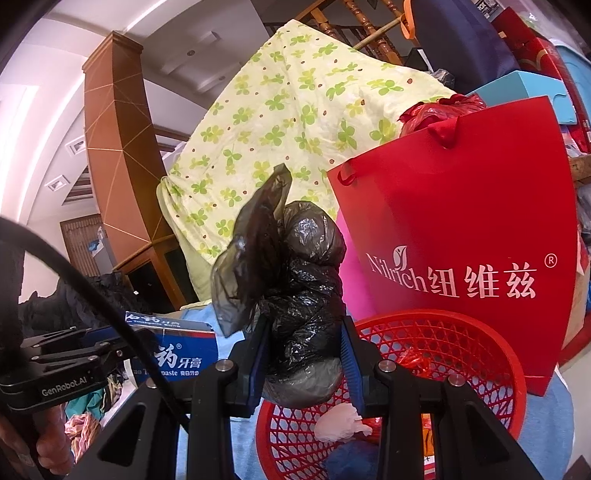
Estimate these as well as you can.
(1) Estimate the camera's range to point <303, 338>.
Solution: 0.102m.
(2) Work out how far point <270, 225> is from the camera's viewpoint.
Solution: 0.115m.
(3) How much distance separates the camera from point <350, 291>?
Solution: 0.488m.
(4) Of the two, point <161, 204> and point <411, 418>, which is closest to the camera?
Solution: Point <411, 418>.
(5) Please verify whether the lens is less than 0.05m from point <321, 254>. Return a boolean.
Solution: False
